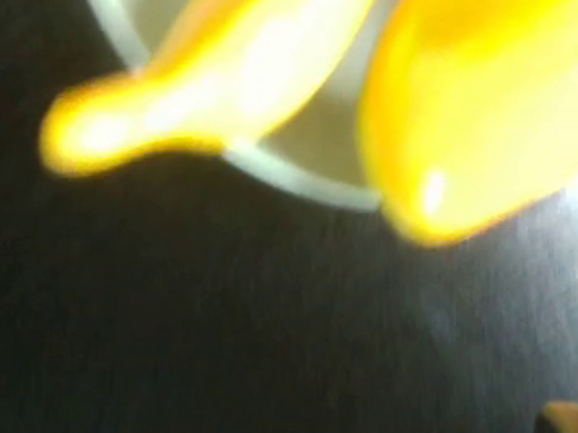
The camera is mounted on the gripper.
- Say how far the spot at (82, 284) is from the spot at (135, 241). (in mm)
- Approximately 18 mm.
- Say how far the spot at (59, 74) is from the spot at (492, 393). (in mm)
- Approximately 143 mm.
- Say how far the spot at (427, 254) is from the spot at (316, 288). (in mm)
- Approximately 31 mm.
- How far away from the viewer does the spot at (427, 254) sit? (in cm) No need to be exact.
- Approximately 26 cm.
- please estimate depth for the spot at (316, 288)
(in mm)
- Approximately 259 mm.
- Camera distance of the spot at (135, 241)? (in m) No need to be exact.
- Approximately 0.25 m.
